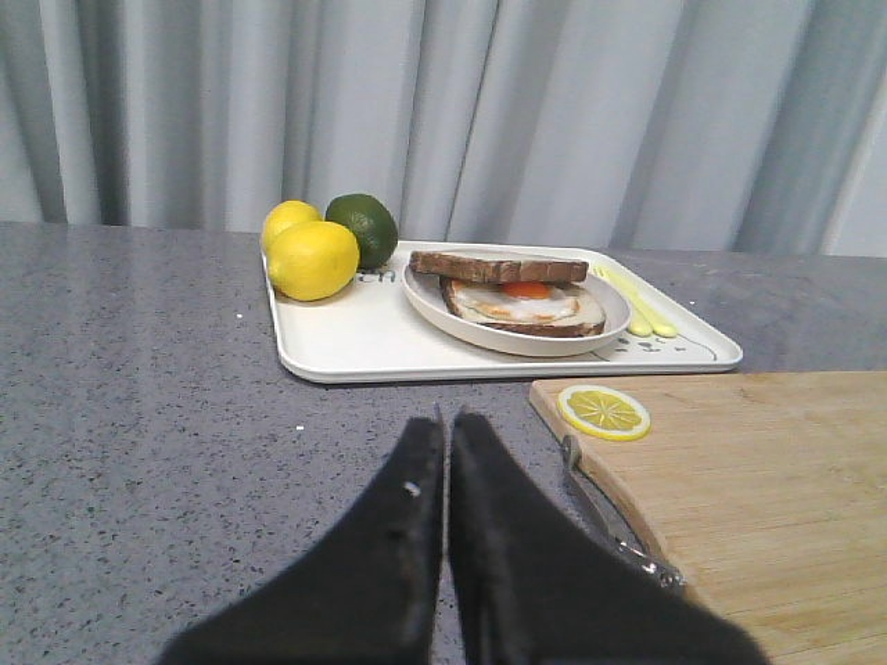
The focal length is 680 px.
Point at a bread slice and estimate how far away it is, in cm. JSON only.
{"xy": [469, 266], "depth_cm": 55.0}
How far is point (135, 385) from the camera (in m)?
0.419
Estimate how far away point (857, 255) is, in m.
0.966
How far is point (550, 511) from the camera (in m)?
0.086
